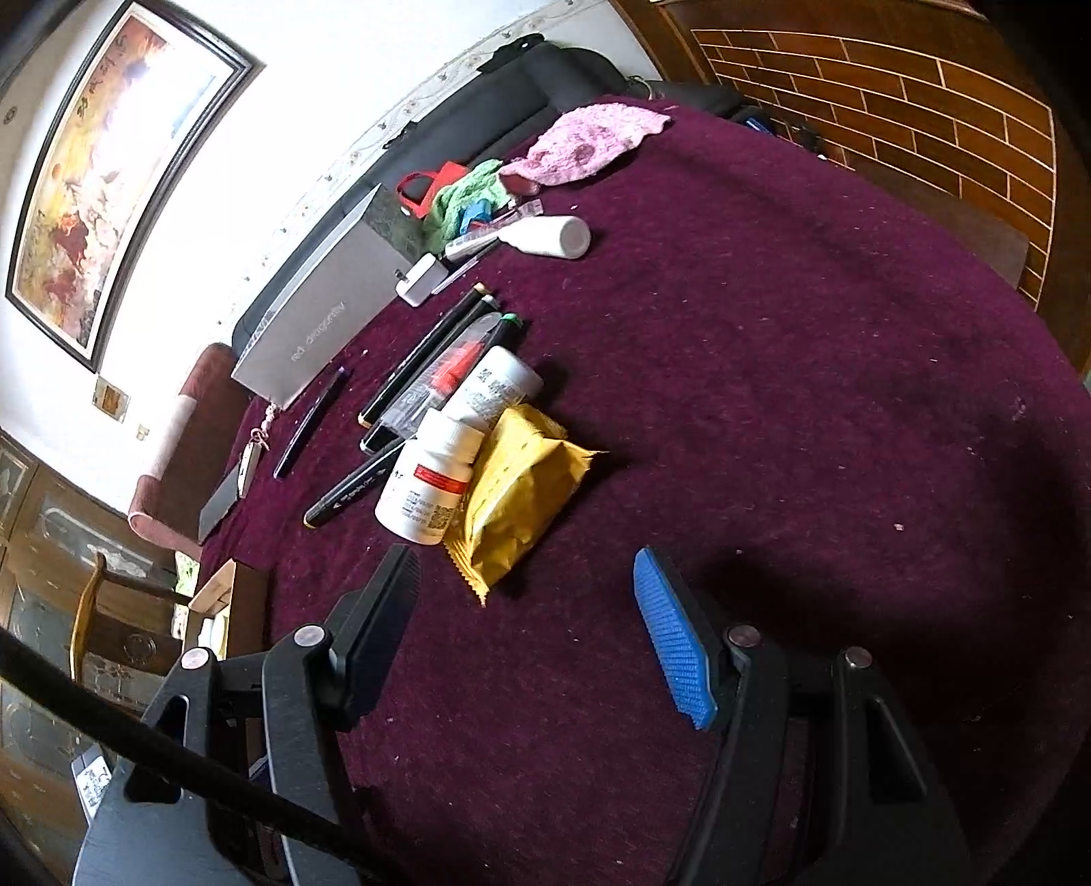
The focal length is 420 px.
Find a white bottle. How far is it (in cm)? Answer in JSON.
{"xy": [434, 469], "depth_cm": 17.2}
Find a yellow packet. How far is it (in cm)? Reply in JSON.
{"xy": [528, 469], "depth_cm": 15.9}
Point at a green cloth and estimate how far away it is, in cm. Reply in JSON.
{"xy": [479, 182], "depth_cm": 42.2}
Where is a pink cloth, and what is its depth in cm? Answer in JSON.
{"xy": [588, 136], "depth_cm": 29.3}
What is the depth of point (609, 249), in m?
0.247
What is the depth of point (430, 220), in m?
0.463
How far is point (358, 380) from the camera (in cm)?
39.5
